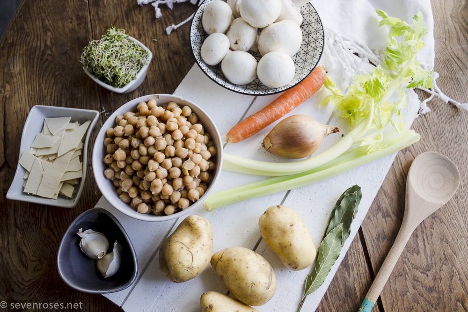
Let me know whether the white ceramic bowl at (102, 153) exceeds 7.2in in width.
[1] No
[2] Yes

1

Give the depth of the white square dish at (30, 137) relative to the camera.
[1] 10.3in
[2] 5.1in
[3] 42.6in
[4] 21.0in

4

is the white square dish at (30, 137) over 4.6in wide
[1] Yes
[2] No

2

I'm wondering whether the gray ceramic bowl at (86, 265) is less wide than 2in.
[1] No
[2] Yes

1

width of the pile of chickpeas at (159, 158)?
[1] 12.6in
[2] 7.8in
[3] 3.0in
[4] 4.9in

4

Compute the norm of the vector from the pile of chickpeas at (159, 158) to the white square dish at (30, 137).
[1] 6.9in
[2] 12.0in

1

